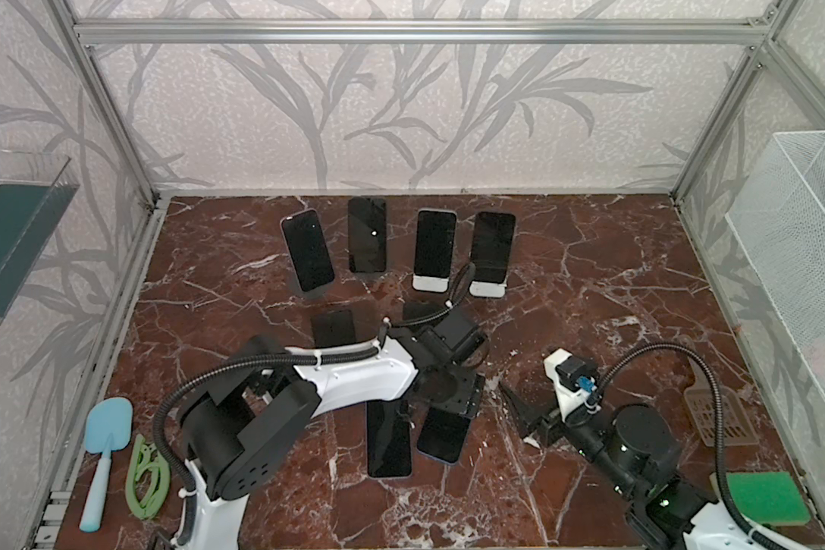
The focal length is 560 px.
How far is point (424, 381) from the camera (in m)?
0.681
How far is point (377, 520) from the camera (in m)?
0.820
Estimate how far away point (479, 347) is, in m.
0.773
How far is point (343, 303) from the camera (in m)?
1.070
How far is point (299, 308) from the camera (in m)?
1.062
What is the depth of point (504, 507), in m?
0.831
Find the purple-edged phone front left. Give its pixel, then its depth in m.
(390, 451), 0.872 m
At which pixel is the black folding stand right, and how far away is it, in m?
(434, 311), 0.759 m
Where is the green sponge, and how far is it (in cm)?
(766, 497), 82.2 cm
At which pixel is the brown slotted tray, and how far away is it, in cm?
(739, 431), 89.9 cm
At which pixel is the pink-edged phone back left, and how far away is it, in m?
(311, 260), 1.021 m
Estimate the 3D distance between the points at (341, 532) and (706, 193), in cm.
100.6
